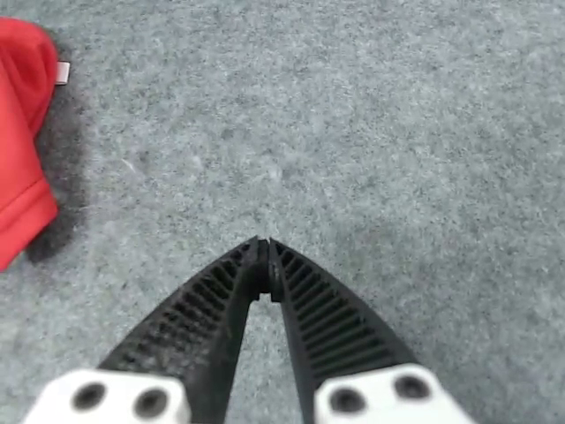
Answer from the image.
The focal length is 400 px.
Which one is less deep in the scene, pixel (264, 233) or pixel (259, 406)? Pixel (259, 406).
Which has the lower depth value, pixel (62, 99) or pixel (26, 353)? Pixel (26, 353).
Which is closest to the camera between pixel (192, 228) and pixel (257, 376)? Pixel (257, 376).
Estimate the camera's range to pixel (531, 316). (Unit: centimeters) 16.5 centimeters.
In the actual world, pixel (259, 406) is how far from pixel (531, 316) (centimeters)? 11.6 centimeters.
